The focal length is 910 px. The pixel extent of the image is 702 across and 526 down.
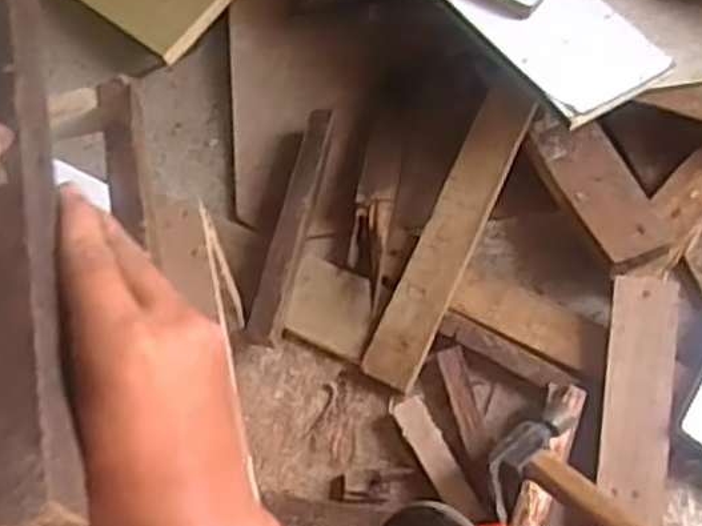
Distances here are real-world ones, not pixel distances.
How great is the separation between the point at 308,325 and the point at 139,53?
1.174ft

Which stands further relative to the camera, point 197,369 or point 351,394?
point 351,394

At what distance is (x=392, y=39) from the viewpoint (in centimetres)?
85.6

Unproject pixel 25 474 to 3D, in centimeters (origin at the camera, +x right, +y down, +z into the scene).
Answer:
(-9.7, 6.3, 27.8)

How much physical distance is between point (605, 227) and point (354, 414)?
259 mm

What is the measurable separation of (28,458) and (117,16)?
70.9 cm

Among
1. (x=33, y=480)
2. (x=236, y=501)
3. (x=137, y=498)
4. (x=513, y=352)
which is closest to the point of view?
(x=33, y=480)

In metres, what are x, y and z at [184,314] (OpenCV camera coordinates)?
(-0.059, 0.018, 0.325)

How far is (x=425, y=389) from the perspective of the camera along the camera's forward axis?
0.763 meters

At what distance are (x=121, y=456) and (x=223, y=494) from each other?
0.159ft

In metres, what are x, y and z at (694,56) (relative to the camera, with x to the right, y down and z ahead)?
(0.304, -0.183, 0.798)

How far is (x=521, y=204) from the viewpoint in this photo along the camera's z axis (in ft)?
2.702

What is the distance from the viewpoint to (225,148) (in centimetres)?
87.0

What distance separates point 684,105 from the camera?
30.78 inches

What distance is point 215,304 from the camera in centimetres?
58.2

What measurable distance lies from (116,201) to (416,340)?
293 millimetres

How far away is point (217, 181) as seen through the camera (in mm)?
859

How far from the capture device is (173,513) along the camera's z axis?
31.3cm

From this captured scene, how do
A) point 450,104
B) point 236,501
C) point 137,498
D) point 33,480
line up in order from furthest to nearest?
point 450,104 → point 236,501 → point 137,498 → point 33,480

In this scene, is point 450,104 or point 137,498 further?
point 450,104

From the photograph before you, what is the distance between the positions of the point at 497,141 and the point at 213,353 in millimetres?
518

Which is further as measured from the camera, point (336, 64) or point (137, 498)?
point (336, 64)

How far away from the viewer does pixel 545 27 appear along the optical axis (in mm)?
780
